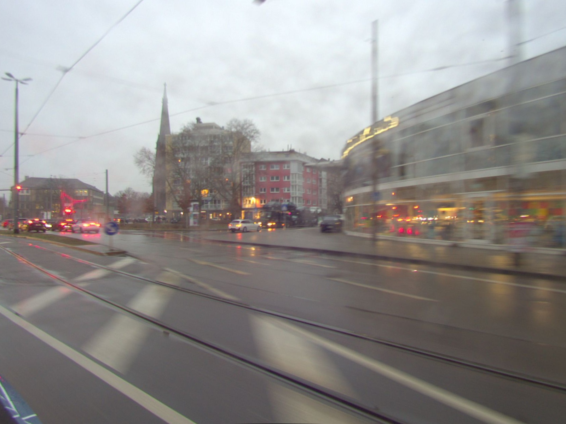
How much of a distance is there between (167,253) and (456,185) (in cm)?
1433

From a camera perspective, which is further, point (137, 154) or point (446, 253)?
point (137, 154)

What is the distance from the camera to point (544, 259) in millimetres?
10907

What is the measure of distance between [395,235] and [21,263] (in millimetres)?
18960

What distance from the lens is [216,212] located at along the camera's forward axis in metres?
74.9

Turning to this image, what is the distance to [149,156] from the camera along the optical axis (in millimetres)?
73208

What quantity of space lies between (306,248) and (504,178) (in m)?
8.97

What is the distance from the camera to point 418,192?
795 inches

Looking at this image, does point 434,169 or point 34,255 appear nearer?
point 34,255

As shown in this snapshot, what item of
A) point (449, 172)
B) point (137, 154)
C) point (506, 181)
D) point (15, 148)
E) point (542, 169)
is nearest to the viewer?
point (542, 169)

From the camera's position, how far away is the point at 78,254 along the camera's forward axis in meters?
15.0

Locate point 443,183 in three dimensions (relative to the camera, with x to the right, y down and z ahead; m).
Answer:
(8.03, -1.39, 17.78)

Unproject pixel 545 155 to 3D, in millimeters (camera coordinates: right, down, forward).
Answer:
(9481, -1995, 12799)

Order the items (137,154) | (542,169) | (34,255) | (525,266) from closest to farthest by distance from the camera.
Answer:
1. (525,266)
2. (542,169)
3. (34,255)
4. (137,154)

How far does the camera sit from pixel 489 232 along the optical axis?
16.2m

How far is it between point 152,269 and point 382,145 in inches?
621

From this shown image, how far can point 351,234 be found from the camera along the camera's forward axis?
88.0ft

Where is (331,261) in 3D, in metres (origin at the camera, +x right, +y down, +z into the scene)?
(1.72, 1.71, 12.42)

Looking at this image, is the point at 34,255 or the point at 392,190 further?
the point at 392,190

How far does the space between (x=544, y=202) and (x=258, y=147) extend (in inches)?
1674

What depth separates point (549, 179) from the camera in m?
13.8

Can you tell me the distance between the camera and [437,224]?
61.4ft

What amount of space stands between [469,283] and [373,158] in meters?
8.27
